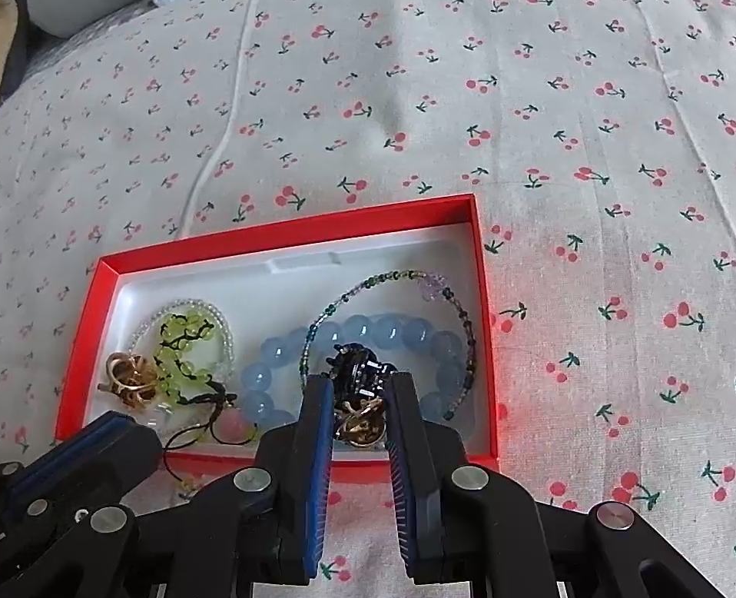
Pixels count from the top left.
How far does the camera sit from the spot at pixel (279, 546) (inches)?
2.8 inches
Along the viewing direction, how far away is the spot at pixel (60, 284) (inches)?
11.2 inches
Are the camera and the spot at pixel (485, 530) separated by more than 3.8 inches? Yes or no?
no
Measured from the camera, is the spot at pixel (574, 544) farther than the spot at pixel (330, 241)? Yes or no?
no
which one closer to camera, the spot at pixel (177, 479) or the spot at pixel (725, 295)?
the spot at pixel (725, 295)
